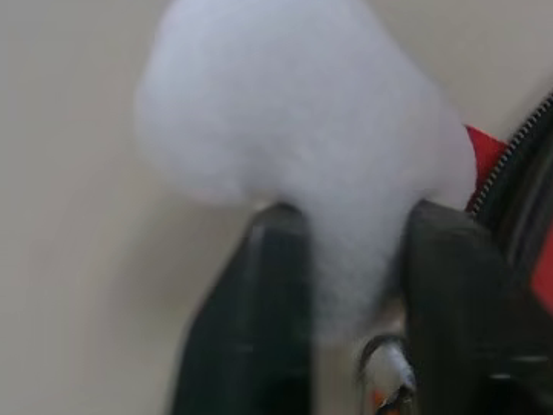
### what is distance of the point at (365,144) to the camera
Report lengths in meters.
0.09 meters

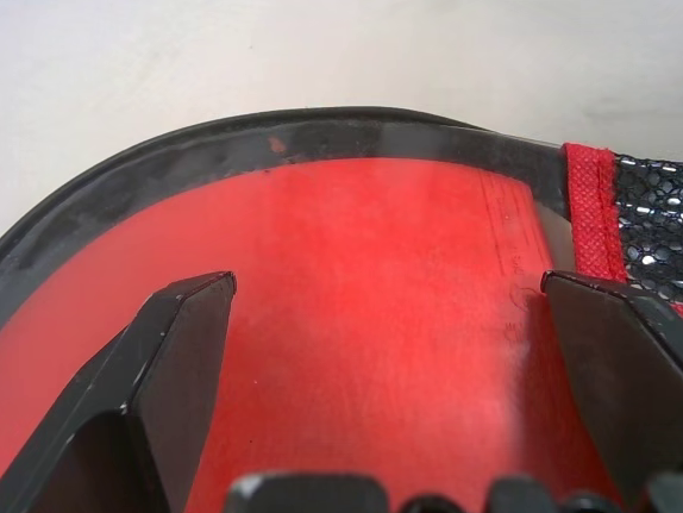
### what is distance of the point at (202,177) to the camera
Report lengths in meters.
0.14 meters

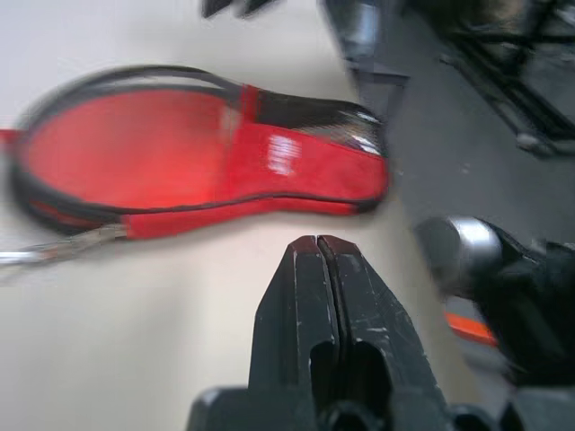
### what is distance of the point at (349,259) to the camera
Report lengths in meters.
0.08 meters

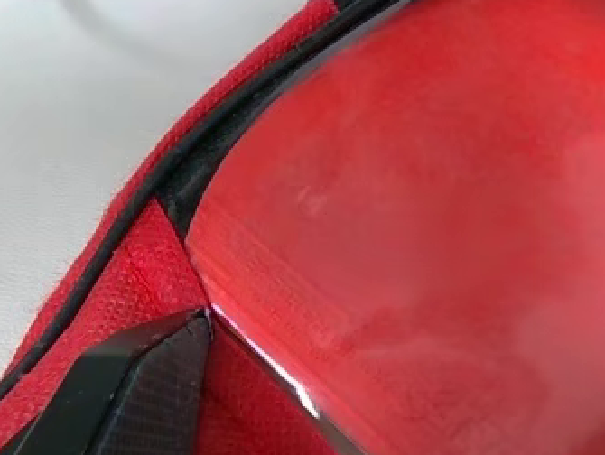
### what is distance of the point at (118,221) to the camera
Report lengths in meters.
0.11 meters

